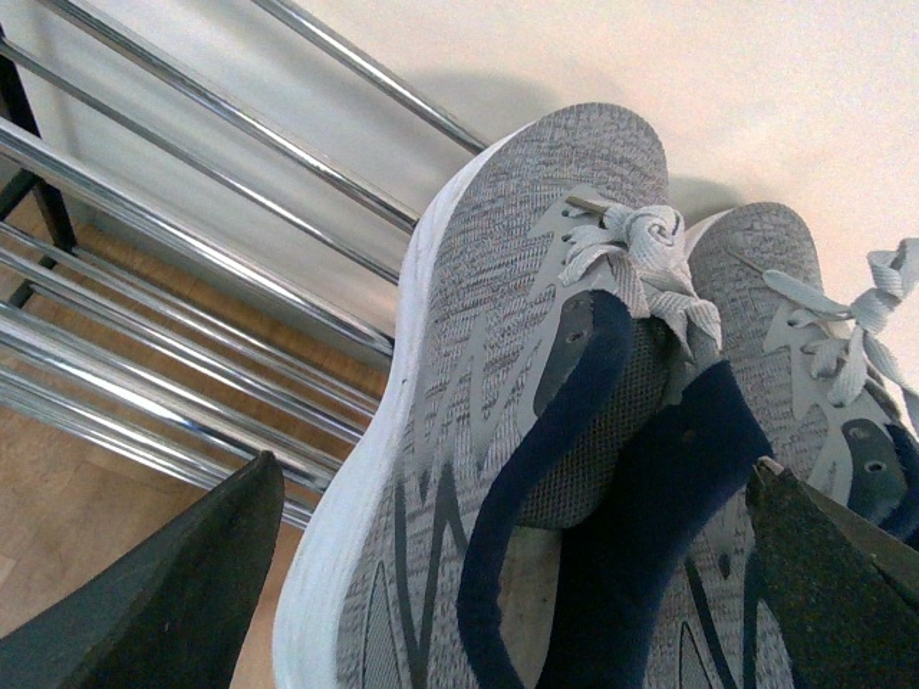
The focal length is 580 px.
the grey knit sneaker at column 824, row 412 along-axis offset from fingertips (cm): 8.8
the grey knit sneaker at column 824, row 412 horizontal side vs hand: right
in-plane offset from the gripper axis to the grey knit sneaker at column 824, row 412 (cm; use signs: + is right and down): (12.2, 5.1)
